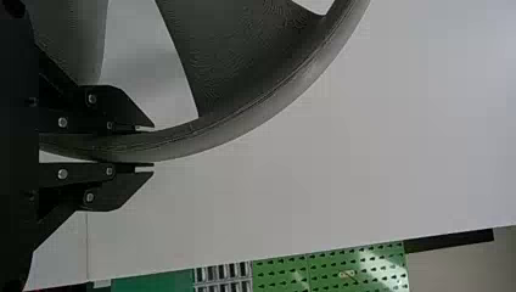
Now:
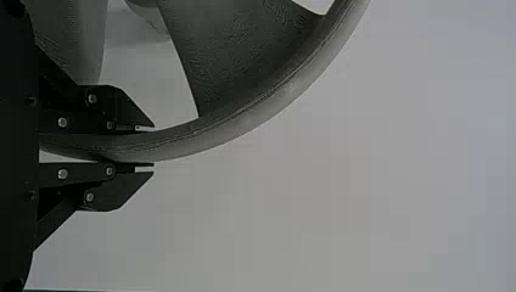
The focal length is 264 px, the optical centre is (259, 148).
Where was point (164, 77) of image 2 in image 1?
hidden
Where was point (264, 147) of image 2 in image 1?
[312, 138]
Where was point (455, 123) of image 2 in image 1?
[440, 102]
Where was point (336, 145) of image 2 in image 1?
[362, 129]
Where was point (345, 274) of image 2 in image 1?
[384, 222]
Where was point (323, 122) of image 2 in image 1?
[350, 114]
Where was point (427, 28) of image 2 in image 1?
[410, 37]
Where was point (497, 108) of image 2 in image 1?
[465, 88]
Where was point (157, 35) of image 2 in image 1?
hidden
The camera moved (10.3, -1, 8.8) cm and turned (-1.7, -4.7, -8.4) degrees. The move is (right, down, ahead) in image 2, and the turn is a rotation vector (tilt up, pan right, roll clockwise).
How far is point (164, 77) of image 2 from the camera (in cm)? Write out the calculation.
In image 1: hidden, so can't triangulate
Depth by eye ~ 28.2 cm
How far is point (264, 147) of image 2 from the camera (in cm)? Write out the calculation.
In image 1: (312, 138)
Lens distortion: small
With the camera's turn undone = (312, 138) rotated by (1.7, 4.7, 8.4) degrees = (336, 140)
Disparity in x = 336 - 264 = 72 px
Pixels from centre = 336 - 259 = 77 px
Depth = (focal length * move right - pixels from centre * move ahead) / disparity = (264 * 10.3 - 77 * 8.8) / 72 = (2719.2 - 677.6) / 72 = 2041.6 / 72 = 28.4 cm
